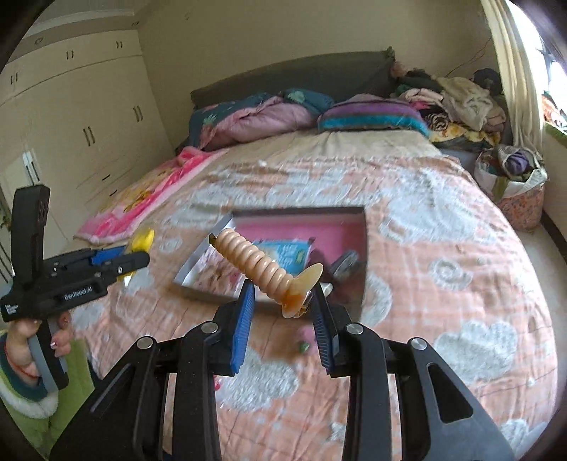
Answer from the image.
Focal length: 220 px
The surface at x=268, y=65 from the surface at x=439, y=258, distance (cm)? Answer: 233.3 cm.
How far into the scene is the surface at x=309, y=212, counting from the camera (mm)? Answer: 439 mm.
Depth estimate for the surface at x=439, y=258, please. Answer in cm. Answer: 28.5 cm.
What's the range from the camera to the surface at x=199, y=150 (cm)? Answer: 134.6 cm.
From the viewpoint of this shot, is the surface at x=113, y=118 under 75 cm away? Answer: No.
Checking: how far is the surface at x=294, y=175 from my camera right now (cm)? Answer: 67.6 cm.
